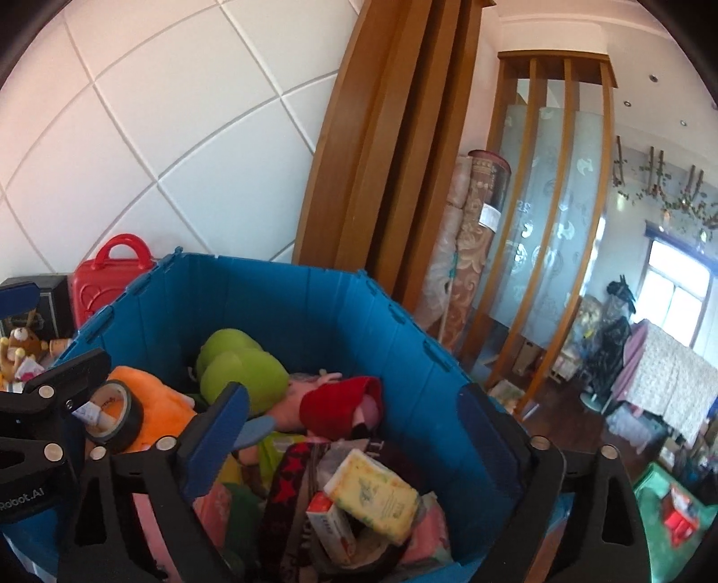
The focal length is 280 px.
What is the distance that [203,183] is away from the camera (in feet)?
2.054

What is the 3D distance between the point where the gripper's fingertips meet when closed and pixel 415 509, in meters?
0.170

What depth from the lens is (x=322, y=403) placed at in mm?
370

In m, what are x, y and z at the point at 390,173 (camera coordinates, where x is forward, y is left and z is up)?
(0.787, -0.115, 0.412)

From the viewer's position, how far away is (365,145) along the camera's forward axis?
2.288 ft

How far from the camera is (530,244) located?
3.550 ft

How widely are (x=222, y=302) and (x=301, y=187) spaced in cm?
44.7

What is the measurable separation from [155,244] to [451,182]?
3.207 feet

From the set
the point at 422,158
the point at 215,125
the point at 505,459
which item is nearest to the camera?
the point at 505,459

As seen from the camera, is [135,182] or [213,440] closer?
[213,440]

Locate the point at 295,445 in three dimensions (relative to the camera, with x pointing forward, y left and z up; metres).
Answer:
(0.294, 0.067, -0.164)

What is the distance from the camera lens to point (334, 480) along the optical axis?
17.6 cm

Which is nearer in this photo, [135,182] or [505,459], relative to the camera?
[505,459]

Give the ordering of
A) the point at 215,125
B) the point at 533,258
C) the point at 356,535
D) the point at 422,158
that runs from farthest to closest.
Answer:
the point at 533,258 → the point at 422,158 → the point at 215,125 → the point at 356,535

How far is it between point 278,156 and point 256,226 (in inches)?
8.66

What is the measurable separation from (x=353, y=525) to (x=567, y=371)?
3.470 metres

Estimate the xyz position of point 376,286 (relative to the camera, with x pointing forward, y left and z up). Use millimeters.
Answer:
(513, -44, 36)

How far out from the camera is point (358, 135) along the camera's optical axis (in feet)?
2.245

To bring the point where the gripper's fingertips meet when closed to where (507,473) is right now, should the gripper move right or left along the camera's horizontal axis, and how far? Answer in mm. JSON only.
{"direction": "right", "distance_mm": 46}

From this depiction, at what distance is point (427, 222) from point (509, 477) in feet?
3.039

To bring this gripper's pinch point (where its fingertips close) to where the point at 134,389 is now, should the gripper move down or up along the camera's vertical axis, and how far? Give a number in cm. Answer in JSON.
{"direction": "down", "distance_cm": 2.8}

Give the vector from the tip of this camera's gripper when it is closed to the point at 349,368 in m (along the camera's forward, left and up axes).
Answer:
(0.403, 0.008, -0.086)

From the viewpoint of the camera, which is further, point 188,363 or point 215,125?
point 215,125

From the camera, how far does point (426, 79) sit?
64.6 cm

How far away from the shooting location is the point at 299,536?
184mm

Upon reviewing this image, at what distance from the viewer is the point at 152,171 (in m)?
0.528

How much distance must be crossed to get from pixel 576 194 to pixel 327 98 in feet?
3.571
